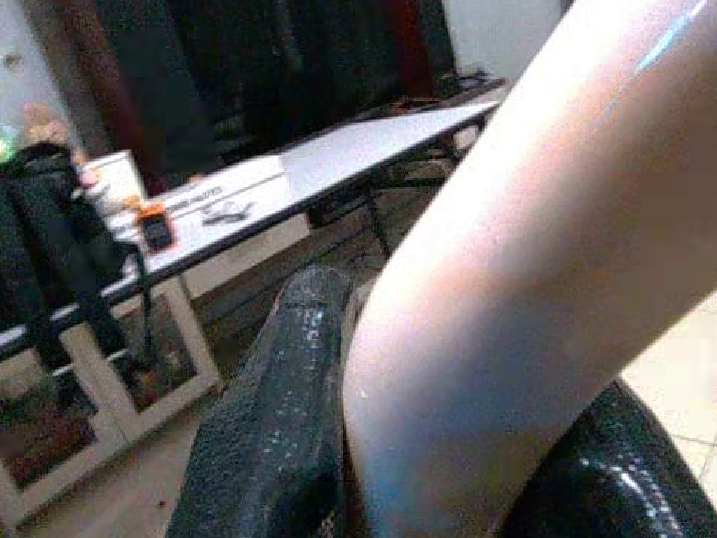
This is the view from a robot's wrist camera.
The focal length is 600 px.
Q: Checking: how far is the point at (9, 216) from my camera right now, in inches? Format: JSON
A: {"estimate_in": 33.0}
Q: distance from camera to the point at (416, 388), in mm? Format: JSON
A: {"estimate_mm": 60}
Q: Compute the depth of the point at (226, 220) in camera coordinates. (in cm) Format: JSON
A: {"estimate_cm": 122.0}
